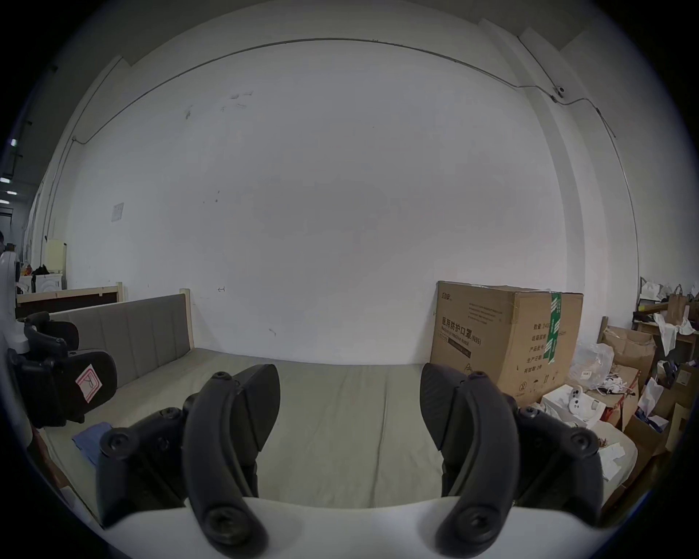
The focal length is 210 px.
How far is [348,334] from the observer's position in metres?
1.106

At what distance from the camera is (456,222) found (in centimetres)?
109.6

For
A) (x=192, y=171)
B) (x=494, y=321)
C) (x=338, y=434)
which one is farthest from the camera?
(x=192, y=171)

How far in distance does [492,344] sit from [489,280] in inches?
26.99

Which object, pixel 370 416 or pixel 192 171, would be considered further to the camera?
pixel 192 171

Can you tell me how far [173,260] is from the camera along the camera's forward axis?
1035 mm

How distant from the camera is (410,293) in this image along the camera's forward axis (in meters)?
1.113

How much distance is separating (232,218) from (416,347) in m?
1.313

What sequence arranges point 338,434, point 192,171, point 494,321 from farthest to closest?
point 192,171
point 494,321
point 338,434

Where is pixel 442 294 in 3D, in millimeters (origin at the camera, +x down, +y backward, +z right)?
(81, -1061, 508)

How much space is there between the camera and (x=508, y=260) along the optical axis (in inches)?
43.78

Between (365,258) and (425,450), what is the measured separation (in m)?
0.906

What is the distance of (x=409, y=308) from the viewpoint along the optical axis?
3.661 feet

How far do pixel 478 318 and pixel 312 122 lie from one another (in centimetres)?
139.9

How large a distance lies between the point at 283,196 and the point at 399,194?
651 millimetres

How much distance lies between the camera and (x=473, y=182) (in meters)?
1.078

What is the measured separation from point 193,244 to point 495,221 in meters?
1.935

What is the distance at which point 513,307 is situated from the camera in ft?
1.681

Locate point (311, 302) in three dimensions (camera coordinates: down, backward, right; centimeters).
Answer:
(12.2, -109.3, -20.7)

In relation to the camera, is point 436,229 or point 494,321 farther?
point 436,229

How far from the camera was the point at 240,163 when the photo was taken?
103.6 cm

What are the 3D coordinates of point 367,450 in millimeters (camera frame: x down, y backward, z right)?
(501, -473, 52)

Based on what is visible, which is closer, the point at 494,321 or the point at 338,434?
the point at 338,434
